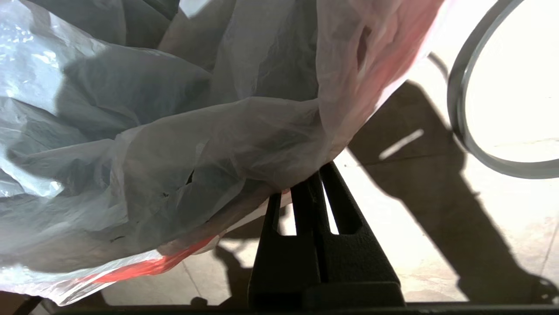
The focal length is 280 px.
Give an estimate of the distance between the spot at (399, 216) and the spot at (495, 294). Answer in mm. That's roughly 260 millimetres.
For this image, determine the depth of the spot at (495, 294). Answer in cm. The camera is 49.4 centimetres from the spot at (495, 294).
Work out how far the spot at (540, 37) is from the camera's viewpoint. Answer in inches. Estimated at 12.0 inches.
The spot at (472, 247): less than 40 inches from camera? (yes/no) Yes
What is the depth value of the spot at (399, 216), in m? About 0.428 metres from the camera.
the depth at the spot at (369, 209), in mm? Somewhere near 426 millimetres.
